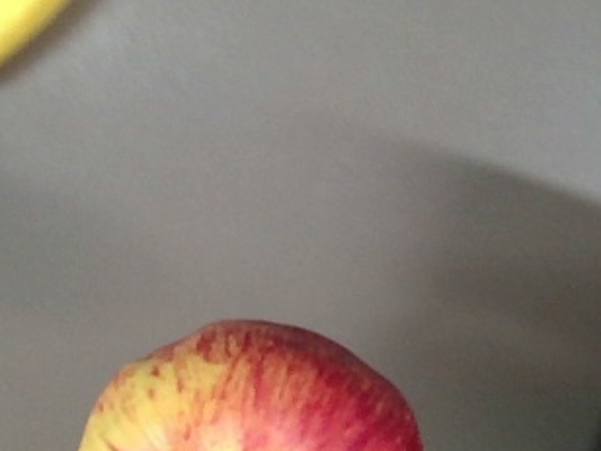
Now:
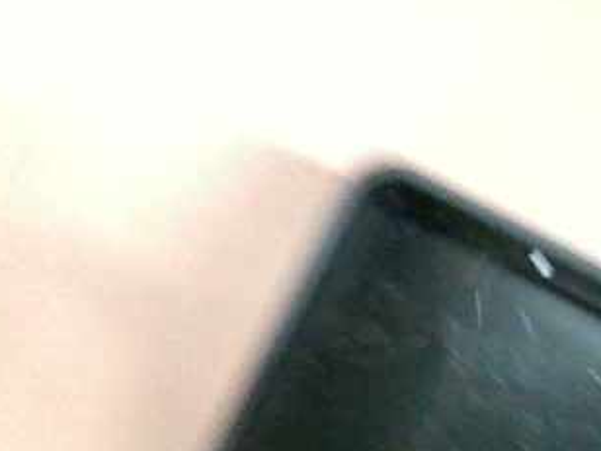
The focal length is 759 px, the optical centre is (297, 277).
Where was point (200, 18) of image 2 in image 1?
[310, 21]
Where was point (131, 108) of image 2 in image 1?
[260, 97]
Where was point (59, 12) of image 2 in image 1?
[194, 25]
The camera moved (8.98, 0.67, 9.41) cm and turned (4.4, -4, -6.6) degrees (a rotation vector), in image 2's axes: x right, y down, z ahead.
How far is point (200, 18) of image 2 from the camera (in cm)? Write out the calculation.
In image 1: (310, 21)
Lens distortion: small
With the camera's turn undone = (310, 21) rotated by (-4.4, 4, 6.6) degrees = (388, 89)
Parallax in x = 388 - 200 = 188 px
Pixels from centre = 388 - 297 = 91 px
Depth = (focal length * move right - pixels from centre * move ahead) / parallax = (759 * 8.98 - 91 * 9.41) / 188 = (6815.82 - 856.31) / 188 = 5959.51 / 188 = 31.7 cm
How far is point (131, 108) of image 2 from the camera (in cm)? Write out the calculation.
In image 1: (260, 97)
Lens distortion: small
With the camera's turn undone = (260, 97) rotated by (-4.4, 4, 6.6) degrees = (330, 158)
Parallax in x = 330 - 131 = 199 px
Pixels from centre = 330 - 297 = 33 px
Depth = (focal length * move right - pixels from centre * move ahead) / parallax = (759 * 8.98 - 33 * 9.41) / 199 = (6815.82 - 310.53) / 199 = 6505.29 / 199 = 32.7 cm
